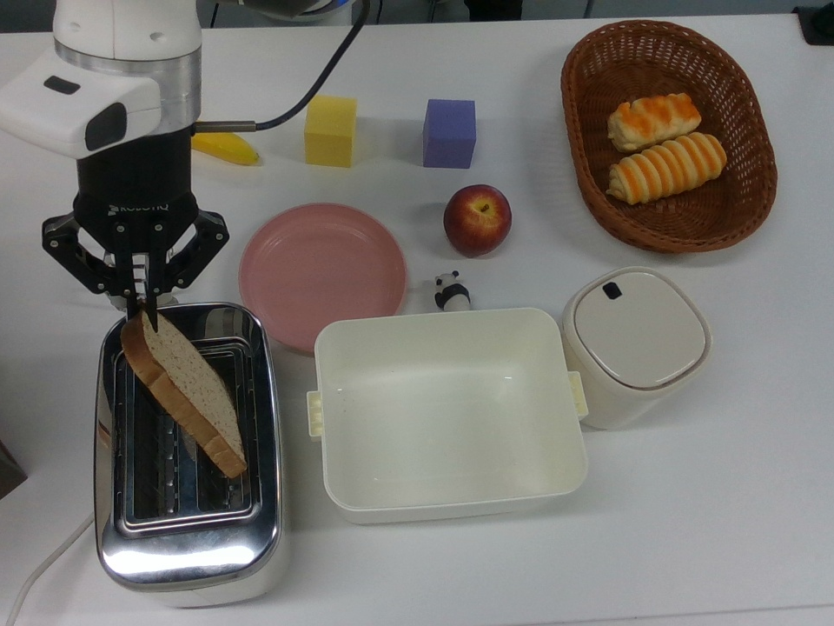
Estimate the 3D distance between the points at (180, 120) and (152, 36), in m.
0.057
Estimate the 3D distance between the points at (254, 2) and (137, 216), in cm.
16.7
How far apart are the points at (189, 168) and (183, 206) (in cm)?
3.1
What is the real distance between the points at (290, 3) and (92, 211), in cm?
19.5
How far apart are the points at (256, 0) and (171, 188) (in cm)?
14.0
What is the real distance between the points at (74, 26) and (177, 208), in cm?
14.3
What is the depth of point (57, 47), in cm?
45.6
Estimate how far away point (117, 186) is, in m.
0.498
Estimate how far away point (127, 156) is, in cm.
48.5
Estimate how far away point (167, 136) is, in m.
0.503
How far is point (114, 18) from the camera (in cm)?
43.2
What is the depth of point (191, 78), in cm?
47.7
